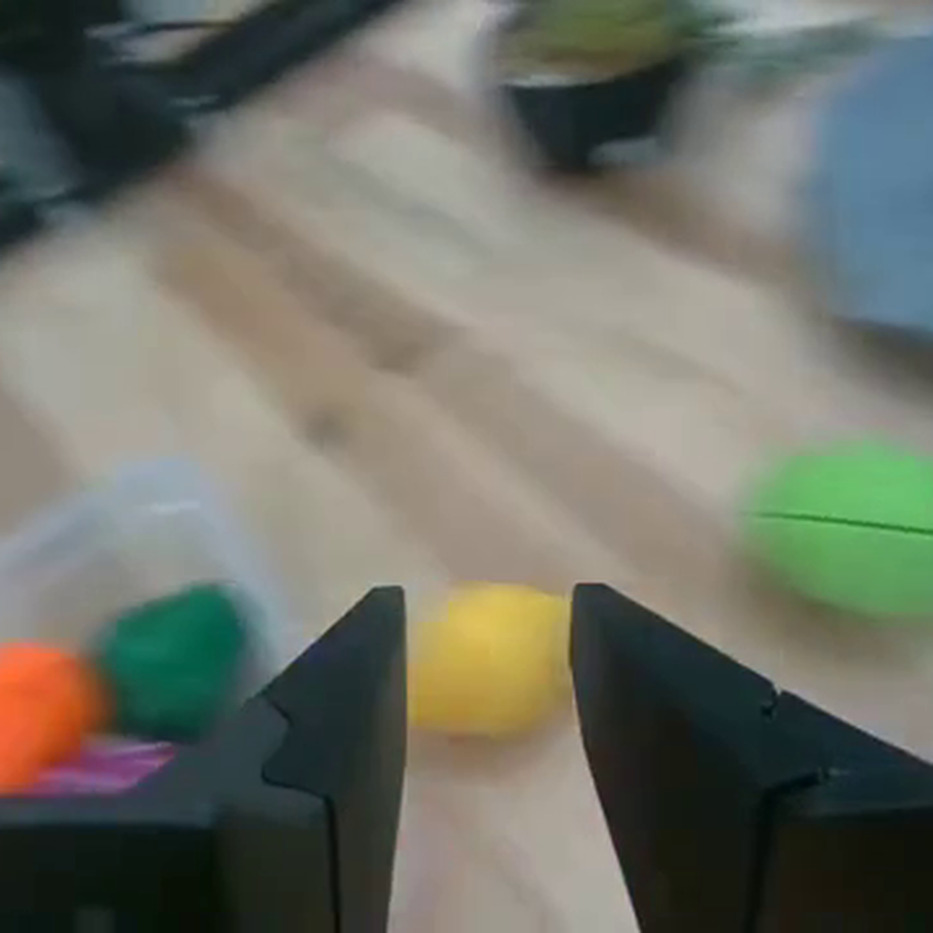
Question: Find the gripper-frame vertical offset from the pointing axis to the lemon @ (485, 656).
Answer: Down by 0.078 meters.

